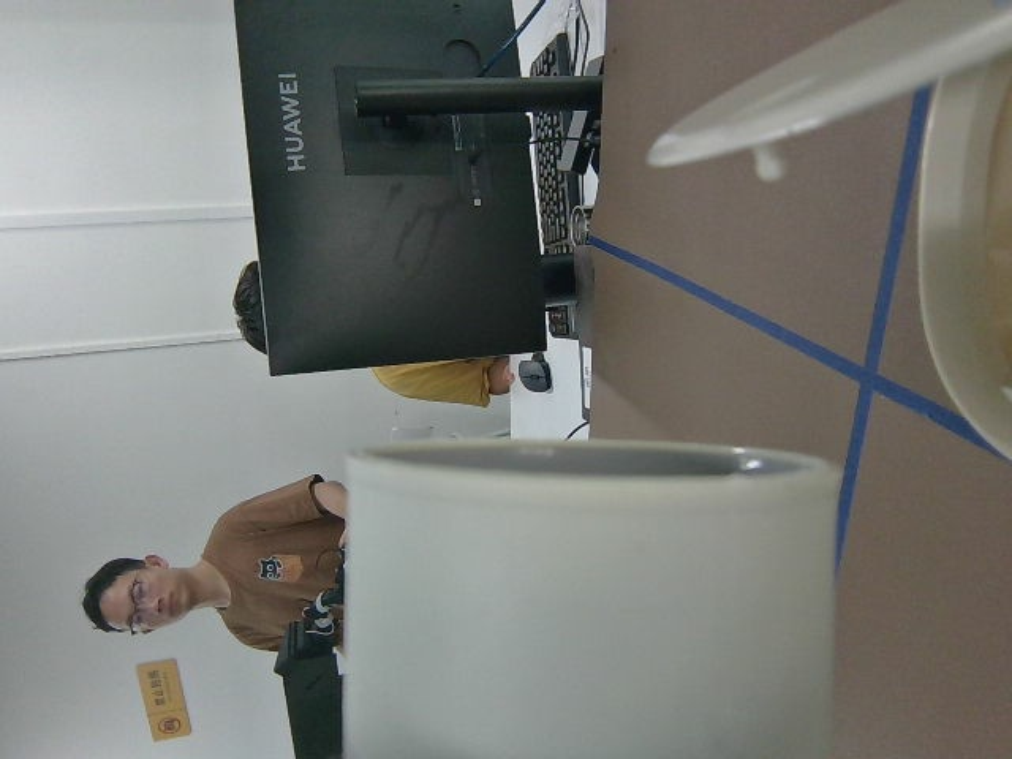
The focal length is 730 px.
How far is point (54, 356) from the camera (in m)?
2.434
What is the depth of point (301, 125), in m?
0.783
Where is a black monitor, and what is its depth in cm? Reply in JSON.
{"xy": [397, 207], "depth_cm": 81.3}
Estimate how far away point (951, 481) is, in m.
0.366
